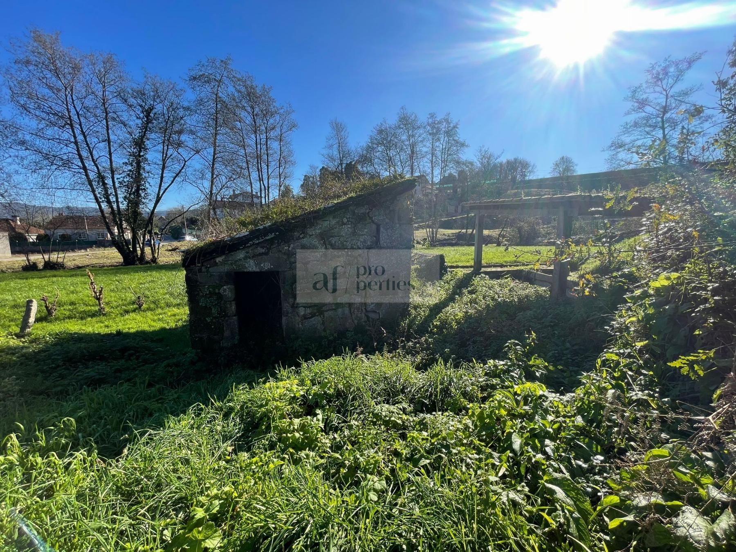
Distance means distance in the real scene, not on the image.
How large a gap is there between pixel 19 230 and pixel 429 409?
45.4 m

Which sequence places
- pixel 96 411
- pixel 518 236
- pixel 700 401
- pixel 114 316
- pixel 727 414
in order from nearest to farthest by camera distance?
pixel 727 414, pixel 700 401, pixel 96 411, pixel 114 316, pixel 518 236

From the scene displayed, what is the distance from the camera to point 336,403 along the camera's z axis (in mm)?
2898

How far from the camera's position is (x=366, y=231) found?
5383 mm

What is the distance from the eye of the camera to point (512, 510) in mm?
1576

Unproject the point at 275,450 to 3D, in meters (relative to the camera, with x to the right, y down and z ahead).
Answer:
(-0.69, 1.30, 2.23)

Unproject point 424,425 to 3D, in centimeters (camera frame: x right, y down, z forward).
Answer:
(47, 125, 249)

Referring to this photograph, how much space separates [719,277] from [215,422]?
4.44 meters

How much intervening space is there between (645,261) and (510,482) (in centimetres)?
323

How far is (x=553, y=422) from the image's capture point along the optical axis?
2158 mm

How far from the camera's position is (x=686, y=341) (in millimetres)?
2537

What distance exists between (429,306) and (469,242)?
1684cm

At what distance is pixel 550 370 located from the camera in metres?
3.33

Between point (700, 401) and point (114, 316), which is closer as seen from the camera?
point (700, 401)

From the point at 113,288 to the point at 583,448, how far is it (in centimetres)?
1235

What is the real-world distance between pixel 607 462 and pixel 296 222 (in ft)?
14.4

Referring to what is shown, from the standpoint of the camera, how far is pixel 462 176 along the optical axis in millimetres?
28078

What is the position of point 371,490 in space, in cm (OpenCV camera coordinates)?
(2, 128, 179)

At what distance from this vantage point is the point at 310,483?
1786 millimetres

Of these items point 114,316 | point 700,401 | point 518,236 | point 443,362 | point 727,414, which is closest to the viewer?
point 727,414

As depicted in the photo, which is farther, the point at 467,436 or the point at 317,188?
the point at 317,188

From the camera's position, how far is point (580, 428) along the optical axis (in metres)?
2.14

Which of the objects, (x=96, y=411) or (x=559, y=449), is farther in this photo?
(x=96, y=411)
